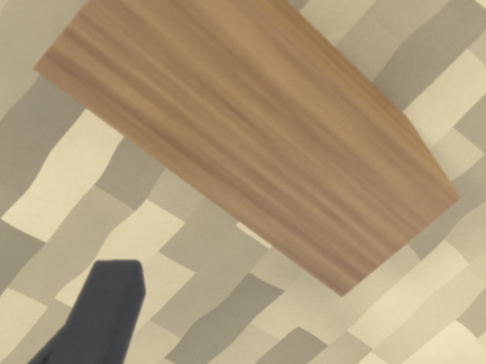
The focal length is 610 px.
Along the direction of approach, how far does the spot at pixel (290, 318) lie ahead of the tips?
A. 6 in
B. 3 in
B
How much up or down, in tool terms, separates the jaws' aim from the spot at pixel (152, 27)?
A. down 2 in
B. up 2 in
B
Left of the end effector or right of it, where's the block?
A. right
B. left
B
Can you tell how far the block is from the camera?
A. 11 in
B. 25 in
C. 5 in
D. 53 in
C
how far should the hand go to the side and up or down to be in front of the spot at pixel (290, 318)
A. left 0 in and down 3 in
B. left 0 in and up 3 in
A
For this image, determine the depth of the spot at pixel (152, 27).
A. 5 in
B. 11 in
A
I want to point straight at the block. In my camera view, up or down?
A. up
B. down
A
